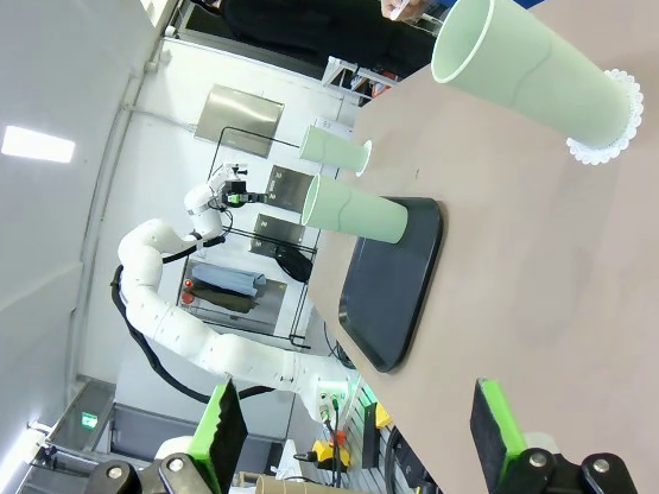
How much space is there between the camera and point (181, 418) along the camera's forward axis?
4338 mm

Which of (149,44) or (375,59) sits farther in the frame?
(149,44)

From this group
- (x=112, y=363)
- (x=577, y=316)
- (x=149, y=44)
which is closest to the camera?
(x=577, y=316)

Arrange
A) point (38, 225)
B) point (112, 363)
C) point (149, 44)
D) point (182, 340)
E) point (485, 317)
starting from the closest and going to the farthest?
point (485, 317) < point (182, 340) < point (38, 225) < point (149, 44) < point (112, 363)

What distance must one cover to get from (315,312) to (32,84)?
346.0 cm

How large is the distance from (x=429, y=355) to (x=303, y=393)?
2.209 feet

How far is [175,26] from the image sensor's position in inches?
152.38

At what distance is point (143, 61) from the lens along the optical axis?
367.5cm

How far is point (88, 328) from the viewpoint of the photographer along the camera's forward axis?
410.2 cm

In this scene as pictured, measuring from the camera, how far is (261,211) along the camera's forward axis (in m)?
4.411

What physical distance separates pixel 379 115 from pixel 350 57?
63.99 inches

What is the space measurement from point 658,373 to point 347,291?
0.682 m

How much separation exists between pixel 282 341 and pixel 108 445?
2.576 meters

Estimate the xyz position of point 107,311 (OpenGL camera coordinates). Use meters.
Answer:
(-2.370, -0.655, -4.138)

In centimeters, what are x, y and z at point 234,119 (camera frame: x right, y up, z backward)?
(-96.9, 130.1, -419.3)

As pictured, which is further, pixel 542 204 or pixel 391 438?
pixel 391 438

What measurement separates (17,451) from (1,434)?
35.4 cm

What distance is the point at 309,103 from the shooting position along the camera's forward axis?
14.299 feet

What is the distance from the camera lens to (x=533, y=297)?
0.364m

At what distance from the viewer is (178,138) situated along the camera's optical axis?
4085 mm

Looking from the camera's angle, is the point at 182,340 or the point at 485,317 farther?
the point at 182,340

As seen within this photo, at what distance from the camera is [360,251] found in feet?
2.850

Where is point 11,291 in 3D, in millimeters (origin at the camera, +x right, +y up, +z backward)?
(-2297, -278, -2495)
